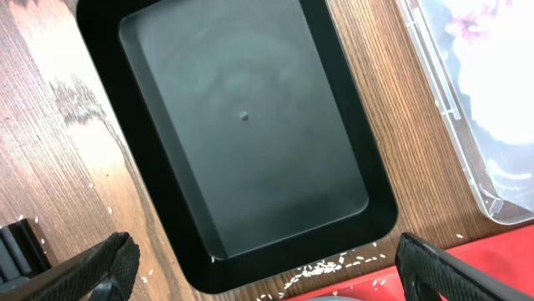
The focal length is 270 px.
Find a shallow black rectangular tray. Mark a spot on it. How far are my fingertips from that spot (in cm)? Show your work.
Where the fingertips would meet: pixel (265, 246), depth ~ 9.5 cm
Shallow black rectangular tray: pixel (225, 73), depth ~ 25.3 cm
Forward = object depth - fingertip depth = 25.3 - 9.5 = 15.8 cm
Right of the fingertips ~ -3.8 cm
Down from the fingertips ~ -10.5 cm
Straight-line distance = sqrt(forward**2 + right**2 + down**2) = sqrt(15.8**2 + (-3.8)**2 + (-10.5)**2) = 19.3 cm
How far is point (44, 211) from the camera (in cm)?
27.7
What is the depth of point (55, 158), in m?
0.271
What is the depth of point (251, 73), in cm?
25.1
